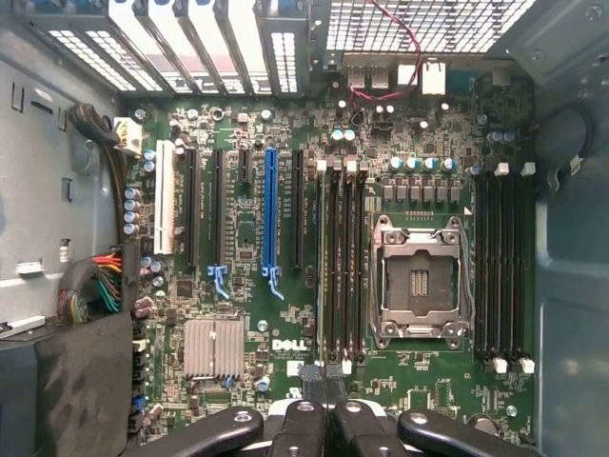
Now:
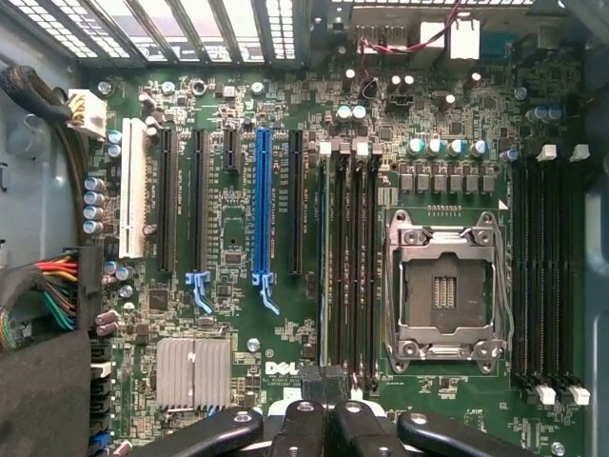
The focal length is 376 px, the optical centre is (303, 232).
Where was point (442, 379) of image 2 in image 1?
[417, 354]
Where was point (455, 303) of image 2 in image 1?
[427, 291]
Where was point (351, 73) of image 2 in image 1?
[343, 104]
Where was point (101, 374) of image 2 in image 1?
[138, 349]
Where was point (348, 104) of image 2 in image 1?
[341, 128]
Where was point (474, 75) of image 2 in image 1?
[443, 105]
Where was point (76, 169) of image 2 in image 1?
[118, 182]
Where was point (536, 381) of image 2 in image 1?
[492, 354]
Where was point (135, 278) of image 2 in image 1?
[165, 270]
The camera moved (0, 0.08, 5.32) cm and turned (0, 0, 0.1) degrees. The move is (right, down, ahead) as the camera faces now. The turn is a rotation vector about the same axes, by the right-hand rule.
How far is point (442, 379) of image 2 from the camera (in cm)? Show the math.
Match in image 1: (417, 354)
Lens distortion: small
With the camera's turn undone = (417, 354) rotated by (0, 0, -0.1) degrees = (417, 354)
Shift in x = 417 - 442 = -25 px
Pixels from centre = 417 - 303 = 114 px
Depth = (focal length * move right - pixels from centre * move ahead) / shift = (376 * 0 - 114 * 5.32) / (-25) = (0 - 606.48) / (-25) = -606.48 / (-25) = 24.3 cm
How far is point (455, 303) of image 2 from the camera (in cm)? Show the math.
Match in image 1: (427, 291)
Lens distortion: small
With the camera's turn undone = (427, 291) rotated by (0, 0, -0.1) degrees = (427, 291)
Shift in x = 427 - 455 = -28 px
Pixels from centre = 427 - 303 = 124 px
Depth = (focal length * move right - pixels from centre * move ahead) / shift = (376 * 0 - 124 * 5.32) / (-28) = (0 - 659.68) / (-28) = -659.68 / (-28) = 23.6 cm
